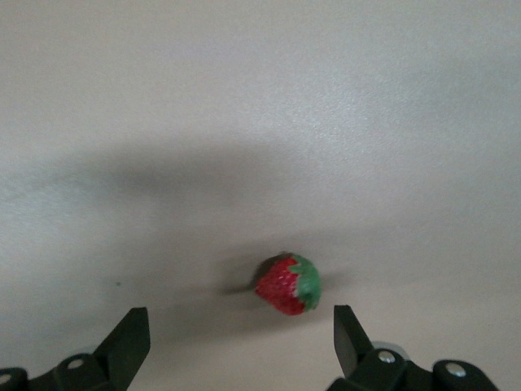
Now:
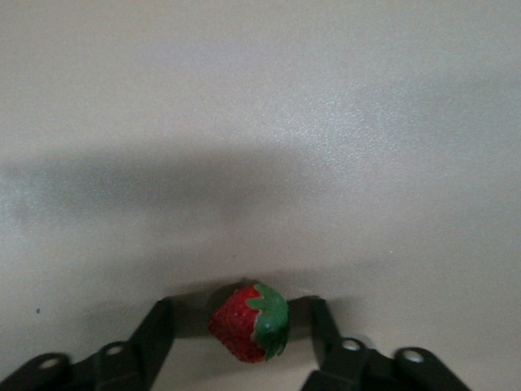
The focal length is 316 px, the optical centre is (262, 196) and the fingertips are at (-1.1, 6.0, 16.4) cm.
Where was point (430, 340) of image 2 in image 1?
[428, 294]
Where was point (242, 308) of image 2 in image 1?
[284, 273]
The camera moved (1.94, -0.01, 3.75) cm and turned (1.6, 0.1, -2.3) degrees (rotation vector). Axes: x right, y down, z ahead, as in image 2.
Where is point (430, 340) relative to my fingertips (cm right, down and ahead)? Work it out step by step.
Match in image 1: (428, 294)
Lens distortion: small
Corrected for the turn = (428, 294) rotated by (-1.6, -0.1, 2.3) degrees = (425, 310)
Shift in y = 310 - 340 = -30 px
Pixels from centre = 310 - 196 = 114 px
Depth = (focal length · move down - pixels from centre · move ahead) / shift = (316 · (-0.01) - 114 · 3.75) / (-30) = (-3.16 - 427.5) / (-30) = -430.66 / (-30) = 14.4 cm
Right of the camera = (x - centre x) · depth / focal length = (430 - 262) · 14.4 / 316 = 7.7 cm
Down from the camera = (y - centre y) · depth / focal length = (340 - 196) · 14.4 / 316 = 6.6 cm
From the fingertips = (right, down, depth) - fingertips = (7.7, 6.6, 14.4) - (-1.1, 6.0, 16.4) = (8.8, 0.6, -2.0) cm
Between the fingers? no
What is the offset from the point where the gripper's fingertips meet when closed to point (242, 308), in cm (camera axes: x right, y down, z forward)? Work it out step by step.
Match in image 1: (284, 273)
Lens distortion: small
Corrected for the turn = (284, 273) rotated by (-1.6, -0.1, 2.3) degrees = (280, 283)
Shift in x = 280 - 242 = 38 px
Pixels from centre = 280 - 262 = 18 px
Depth = (focal length · move right - pixels from centre · move ahead) / shift = (316 · 1.94 - 18 · 3.75) / 38 = (613.04 - 67.5) / 38 = 545.54 / 38 = 14.4 cm
Right of the camera = (x - centre x) · depth / focal length = (242 - 262) · 14.4 / 316 = -0.9 cm
Down from the camera = (y - centre y) · depth / focal length = (308 - 196) · 14.4 / 316 = 5.1 cm
From the fingertips = (right, down, depth) - fingertips = (-0.9, 5.1, 14.4) - (-1.1, 6.0, 16.4) = (0.2, -0.9, -2.0) cm
Between the fingers? maybe
